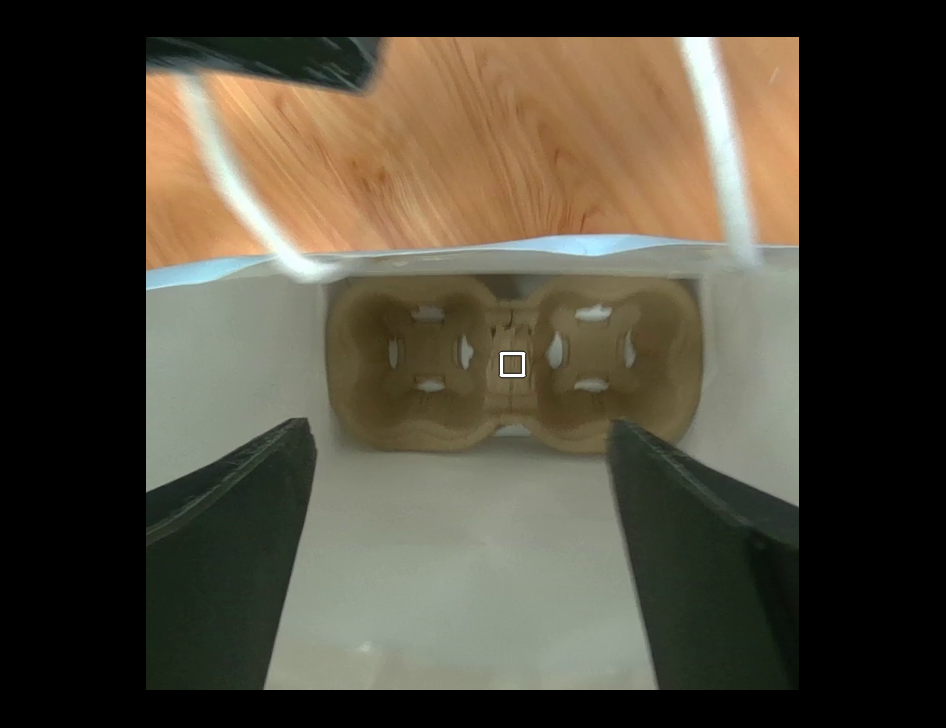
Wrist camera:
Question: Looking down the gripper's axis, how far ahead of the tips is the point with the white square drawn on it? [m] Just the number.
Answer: 0.143

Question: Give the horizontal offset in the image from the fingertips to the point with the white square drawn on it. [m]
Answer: right by 0.030

